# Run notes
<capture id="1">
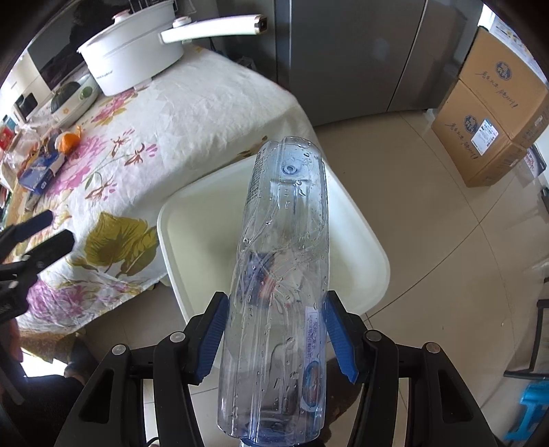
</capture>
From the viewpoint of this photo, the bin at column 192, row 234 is 11.8 inches away.
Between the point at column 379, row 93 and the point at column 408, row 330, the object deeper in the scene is the point at column 379, row 93.
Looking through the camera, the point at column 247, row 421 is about 2.6 inches away.
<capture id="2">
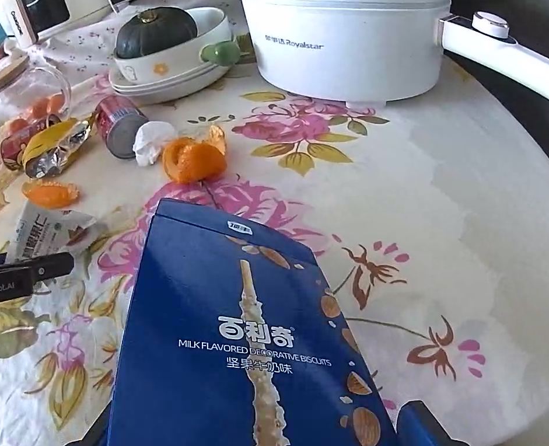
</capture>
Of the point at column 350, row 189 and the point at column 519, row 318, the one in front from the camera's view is the point at column 519, row 318.
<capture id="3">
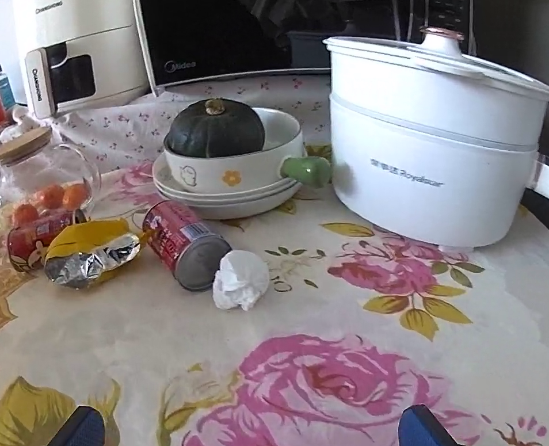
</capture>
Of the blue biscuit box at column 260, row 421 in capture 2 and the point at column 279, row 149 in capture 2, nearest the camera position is the blue biscuit box at column 260, row 421 in capture 2.
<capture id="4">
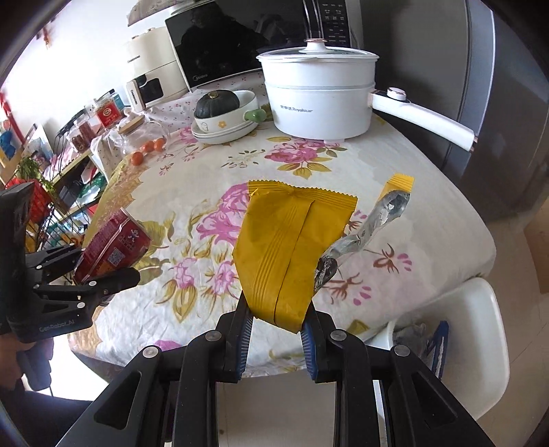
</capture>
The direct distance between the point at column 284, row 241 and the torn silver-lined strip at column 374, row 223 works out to 2.0 inches.
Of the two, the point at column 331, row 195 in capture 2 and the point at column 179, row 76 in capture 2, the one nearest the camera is the point at column 331, row 195 in capture 2.
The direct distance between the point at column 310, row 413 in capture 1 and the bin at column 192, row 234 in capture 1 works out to 11.2 inches.
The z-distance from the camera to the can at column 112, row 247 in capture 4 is 5.5 inches.
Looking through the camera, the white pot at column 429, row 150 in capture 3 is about 10.3 inches away.
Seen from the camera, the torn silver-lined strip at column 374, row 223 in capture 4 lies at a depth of 4.2 inches.
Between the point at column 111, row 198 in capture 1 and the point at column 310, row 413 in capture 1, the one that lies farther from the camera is the point at column 111, row 198 in capture 1.
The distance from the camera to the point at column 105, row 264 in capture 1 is 8.8 inches.
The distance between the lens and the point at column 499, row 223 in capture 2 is 9.6 inches.
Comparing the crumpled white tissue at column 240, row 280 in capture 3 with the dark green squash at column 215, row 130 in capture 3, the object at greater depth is the dark green squash.
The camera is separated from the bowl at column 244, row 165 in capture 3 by 12.9 inches.
